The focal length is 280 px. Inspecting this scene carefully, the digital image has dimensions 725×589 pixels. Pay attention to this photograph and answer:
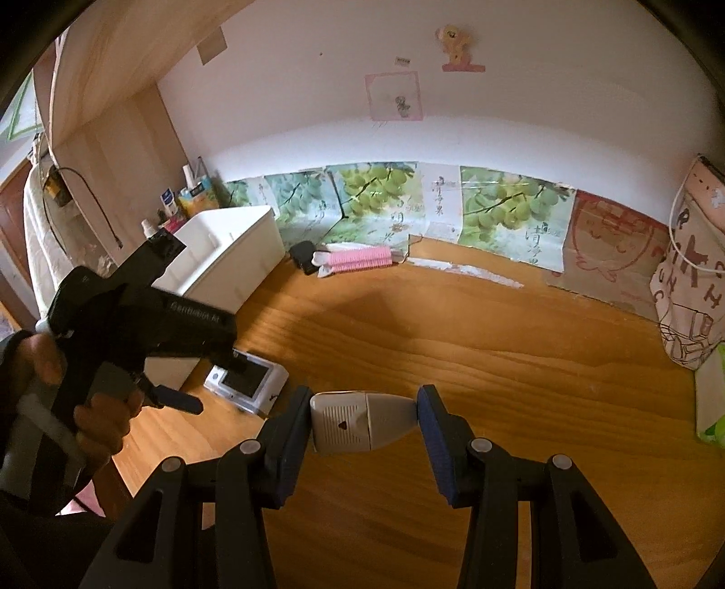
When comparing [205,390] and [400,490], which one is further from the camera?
[205,390]

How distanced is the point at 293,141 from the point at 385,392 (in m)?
0.411

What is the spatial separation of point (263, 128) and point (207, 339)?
16.57 inches

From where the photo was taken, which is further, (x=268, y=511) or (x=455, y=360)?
(x=455, y=360)

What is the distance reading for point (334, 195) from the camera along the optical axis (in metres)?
0.445

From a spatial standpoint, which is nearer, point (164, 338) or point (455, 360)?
point (164, 338)

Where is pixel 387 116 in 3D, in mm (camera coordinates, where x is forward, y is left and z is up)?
(298, -27, 269)

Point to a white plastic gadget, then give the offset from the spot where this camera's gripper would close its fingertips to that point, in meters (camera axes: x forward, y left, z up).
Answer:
[357, 421], offset (-0.026, 0.005, -0.003)

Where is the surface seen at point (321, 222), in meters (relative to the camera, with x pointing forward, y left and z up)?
(0.475, 0.081, 0.175)

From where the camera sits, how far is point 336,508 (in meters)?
0.191

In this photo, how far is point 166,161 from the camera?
1.515ft

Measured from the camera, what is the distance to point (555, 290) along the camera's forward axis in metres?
0.285

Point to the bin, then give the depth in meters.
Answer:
[226, 258], 0.317 meters

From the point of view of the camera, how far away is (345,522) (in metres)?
0.182

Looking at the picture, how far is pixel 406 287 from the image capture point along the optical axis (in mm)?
333

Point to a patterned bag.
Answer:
(693,290)

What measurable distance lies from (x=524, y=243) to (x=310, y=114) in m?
0.369

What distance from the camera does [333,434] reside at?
10.2cm

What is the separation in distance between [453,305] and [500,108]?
246 millimetres

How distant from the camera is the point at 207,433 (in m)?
0.253
